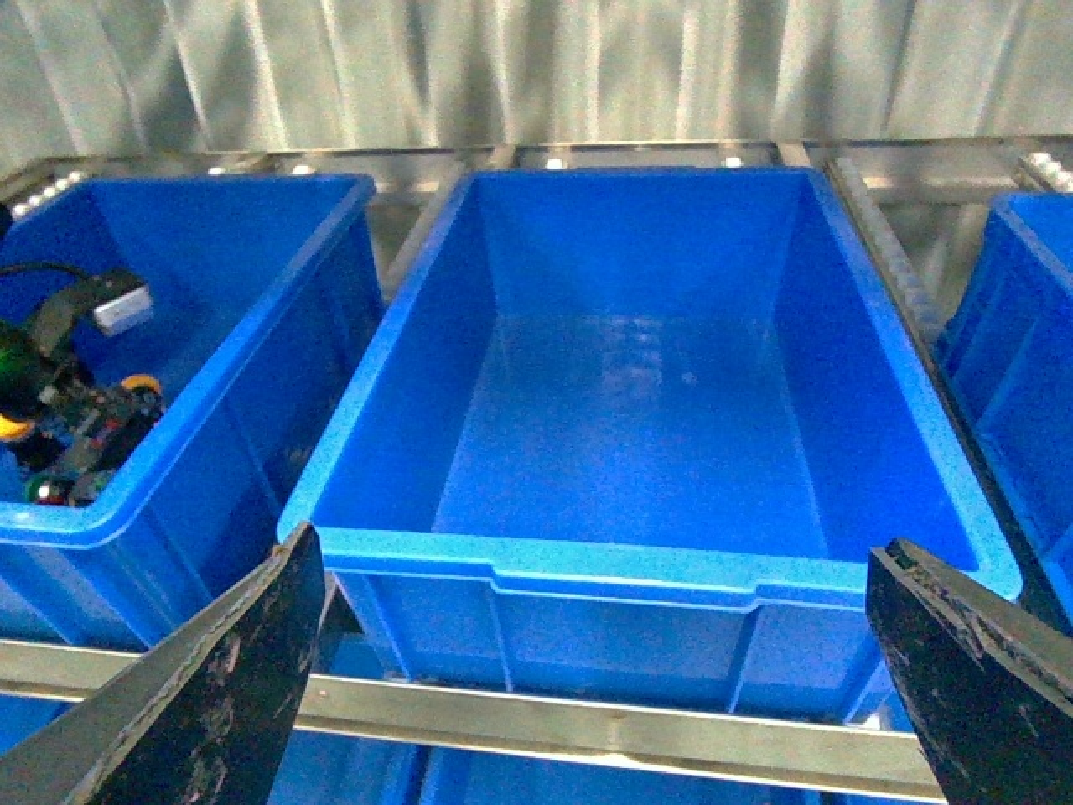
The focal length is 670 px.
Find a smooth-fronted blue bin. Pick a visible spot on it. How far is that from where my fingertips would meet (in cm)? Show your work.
Where the fingertips would meet: pixel (590, 560), depth ≈ 10.0 cm
Smooth-fronted blue bin: pixel (639, 418), depth ≈ 65.0 cm
Ahead = object depth − fingertip depth = 65.0 − 10.0 = 55.0 cm
Right of the fingertips ≈ 9.1 cm
Down from the fingertips ≈ -1.5 cm
Total distance = √(ahead² + right² + down²) = √(55.0² + 9.1² + (-1.5)²) = 55.8 cm
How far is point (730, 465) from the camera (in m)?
0.59
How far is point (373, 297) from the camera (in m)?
0.68
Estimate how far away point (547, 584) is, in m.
0.32
